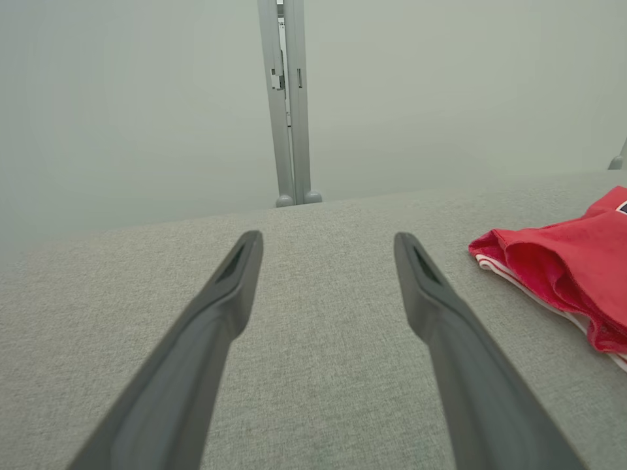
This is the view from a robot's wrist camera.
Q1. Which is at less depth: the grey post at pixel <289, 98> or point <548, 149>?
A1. the grey post at pixel <289, 98>

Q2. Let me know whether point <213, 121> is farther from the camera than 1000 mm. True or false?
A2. false

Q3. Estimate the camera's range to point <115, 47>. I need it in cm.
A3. 52 cm

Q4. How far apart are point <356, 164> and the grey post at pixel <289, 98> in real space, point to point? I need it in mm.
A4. 211 mm

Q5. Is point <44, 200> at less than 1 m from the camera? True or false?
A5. true

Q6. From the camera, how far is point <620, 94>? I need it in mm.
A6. 787 mm

